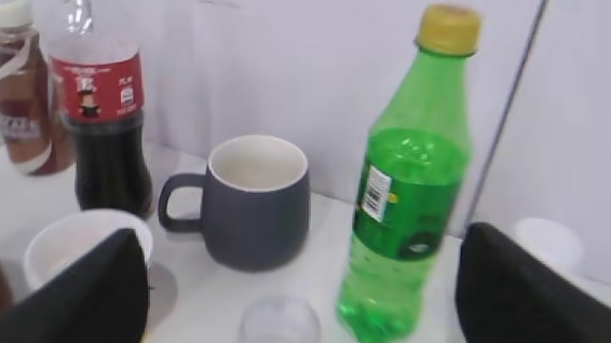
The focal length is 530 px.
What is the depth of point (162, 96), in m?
0.54
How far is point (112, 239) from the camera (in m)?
0.11
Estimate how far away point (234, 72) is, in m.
0.50
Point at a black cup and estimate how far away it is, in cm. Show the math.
Pixel: (252, 223)
Endpoints: (159, 203), (309, 203)
Span in pixels = 309 − 159 = 150 px
Actual span ≈ 11.9 cm
Distance = focal length × actual span ÷ span in pixels = 530 × 11.9 ÷ 150 = 42.0 cm
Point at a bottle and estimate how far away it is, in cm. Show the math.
Pixel: (420, 140)
Endpoints: (364, 160), (458, 191)
Span in pixels = √((458 − 364)² + (191 − 160)²) = 99 px
Actual span ≈ 5.4 cm
Distance = focal length × actual span ÷ span in pixels = 530 × 5.4 ÷ 99 = 28.9 cm
